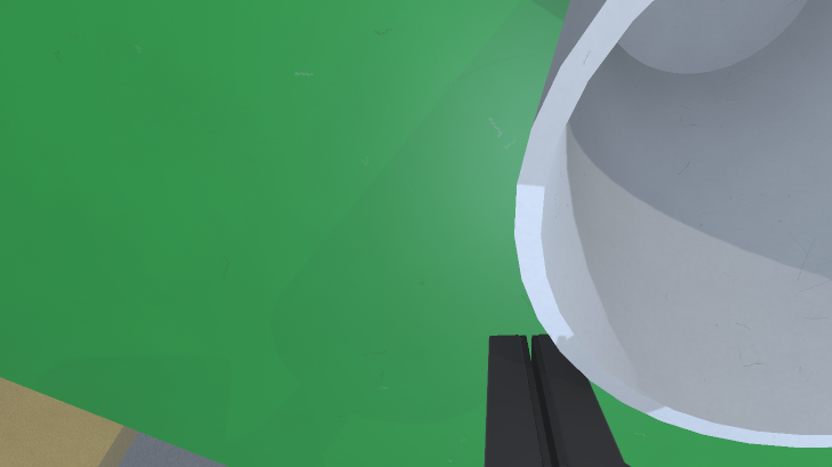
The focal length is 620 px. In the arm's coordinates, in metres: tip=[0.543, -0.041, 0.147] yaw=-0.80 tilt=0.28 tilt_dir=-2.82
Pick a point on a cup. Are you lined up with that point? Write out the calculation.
Cup: pixel (742, 214)
Spot straight below the gripper: (537, 137)
Error right in the image ~ 0.039 m
Error up in the image ~ 0.015 m, ignoring height (the point only appears below the landing spot because of the viewpoint)
Image right, in the arm's axes = (cos(yaw), sin(yaw)) = (cos(-0.80), sin(-0.80)) = (0.697, -0.717)
Image up, in the arm's axes = (-sin(yaw), cos(yaw)) = (0.717, 0.697)
Move = error right * image right + error up * image up = 0.039 * (0.697, -0.717) + 0.015 * (0.717, 0.697) = (0.038, -0.018) m
New position = tip + move = (0.543, -0.041) + (0.038, -0.018) = (0.581, -0.059) m
Distance to move = sqrt(0.038**2 + (-0.018)**2) = 0.042 m
Lined up (within 0.02 m)? 0.042 >= 0.02, so no
